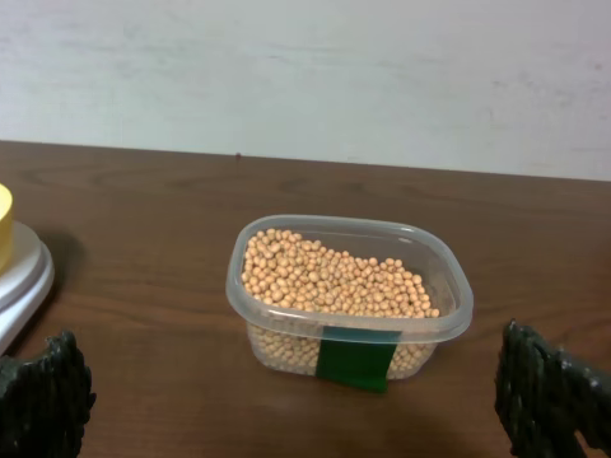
How much distance separates the camera from the beans at pixel (x=337, y=283)? Reply in plain English.
In this image, the depth of the beans at pixel (x=337, y=283) is roughly 290 millimeters.

How far does the point at (x=476, y=120) lie from the point of view of this shot? Reply in plain English.
The distance between the camera and the point at (x=476, y=120) comes out to 594 millimeters.

Length of the straight line joining the beans at pixel (x=337, y=283) and the point at (x=392, y=384)? Reply in plain English.
The distance from the beans at pixel (x=337, y=283) to the point at (x=392, y=384) is 80 millimeters.

Seen from the camera, which is farther off, the point at (x=224, y=333) or the point at (x=530, y=416)? Reply in plain English.
Given the point at (x=224, y=333) and the point at (x=530, y=416), the farther one from the lens is the point at (x=224, y=333).

